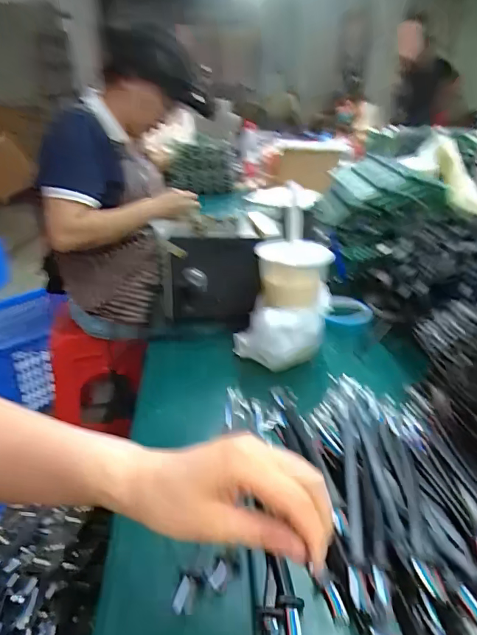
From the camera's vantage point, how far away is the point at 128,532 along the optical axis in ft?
1.095

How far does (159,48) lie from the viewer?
97.3 centimetres

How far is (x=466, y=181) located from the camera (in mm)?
1085

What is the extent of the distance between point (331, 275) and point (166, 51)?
0.616m

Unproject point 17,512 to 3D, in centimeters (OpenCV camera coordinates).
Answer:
(-37.8, 33.3, 78.1)

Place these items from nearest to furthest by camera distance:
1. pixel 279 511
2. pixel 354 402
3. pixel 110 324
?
pixel 279 511
pixel 354 402
pixel 110 324

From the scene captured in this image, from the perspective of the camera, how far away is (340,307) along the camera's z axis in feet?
2.424

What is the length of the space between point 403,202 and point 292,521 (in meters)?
0.642

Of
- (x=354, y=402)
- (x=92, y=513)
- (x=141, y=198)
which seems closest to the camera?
(x=354, y=402)

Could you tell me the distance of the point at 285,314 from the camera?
1.643 ft

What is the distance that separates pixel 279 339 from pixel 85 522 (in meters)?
0.483

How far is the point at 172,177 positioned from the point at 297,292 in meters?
1.130

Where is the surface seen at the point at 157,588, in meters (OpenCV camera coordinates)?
(-0.056, 0.188, 0.316)

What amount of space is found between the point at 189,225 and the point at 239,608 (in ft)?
1.606

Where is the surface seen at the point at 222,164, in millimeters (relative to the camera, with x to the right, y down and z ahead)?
(-54, -512, 1523)

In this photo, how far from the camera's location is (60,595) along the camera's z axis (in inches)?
25.98

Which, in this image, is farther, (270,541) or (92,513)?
(92,513)

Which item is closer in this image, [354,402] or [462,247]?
[354,402]

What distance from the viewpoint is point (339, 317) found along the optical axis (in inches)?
28.07

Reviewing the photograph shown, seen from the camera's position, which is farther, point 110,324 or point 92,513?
point 110,324

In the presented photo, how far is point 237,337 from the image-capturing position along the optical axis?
0.597 m

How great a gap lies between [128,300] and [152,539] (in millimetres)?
814

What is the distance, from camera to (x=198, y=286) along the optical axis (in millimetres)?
644
